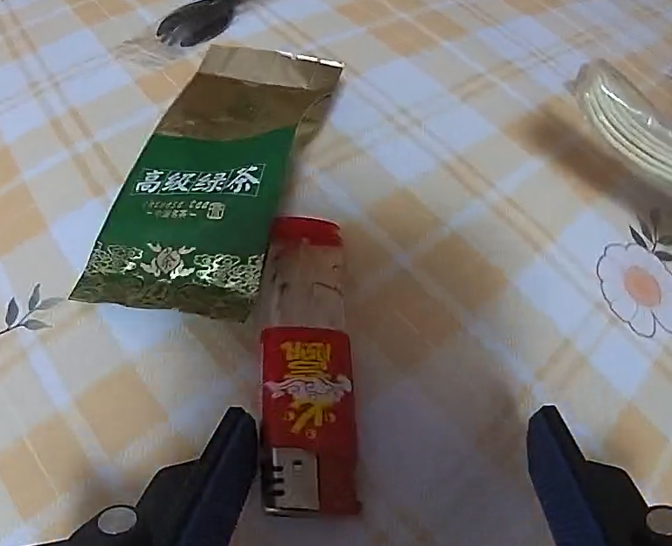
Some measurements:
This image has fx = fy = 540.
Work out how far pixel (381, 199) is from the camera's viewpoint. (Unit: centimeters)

17.7 cm

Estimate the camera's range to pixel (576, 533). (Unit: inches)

3.1 in

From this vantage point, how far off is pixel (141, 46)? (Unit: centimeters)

20.9 cm

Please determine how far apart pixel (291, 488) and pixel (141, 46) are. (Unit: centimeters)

18.9 cm

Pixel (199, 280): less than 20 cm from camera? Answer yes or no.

yes

